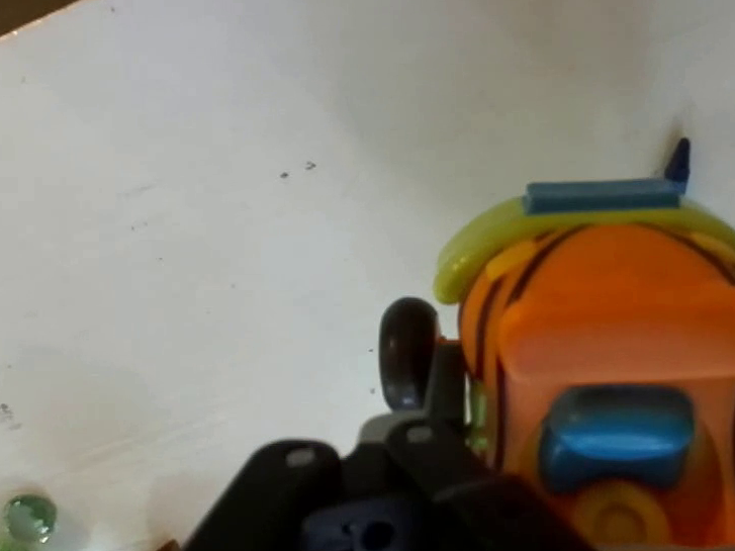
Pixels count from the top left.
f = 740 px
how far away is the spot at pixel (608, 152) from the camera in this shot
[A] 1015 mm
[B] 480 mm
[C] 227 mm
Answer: [C]
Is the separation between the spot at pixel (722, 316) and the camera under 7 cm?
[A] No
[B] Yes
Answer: [A]
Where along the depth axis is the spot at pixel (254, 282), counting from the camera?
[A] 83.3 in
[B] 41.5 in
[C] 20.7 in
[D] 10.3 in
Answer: [D]
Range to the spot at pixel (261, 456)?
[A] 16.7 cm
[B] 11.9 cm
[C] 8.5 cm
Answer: [B]
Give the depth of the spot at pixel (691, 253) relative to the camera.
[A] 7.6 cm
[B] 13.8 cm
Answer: [B]
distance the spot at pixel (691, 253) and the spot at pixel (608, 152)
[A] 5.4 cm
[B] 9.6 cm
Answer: [B]
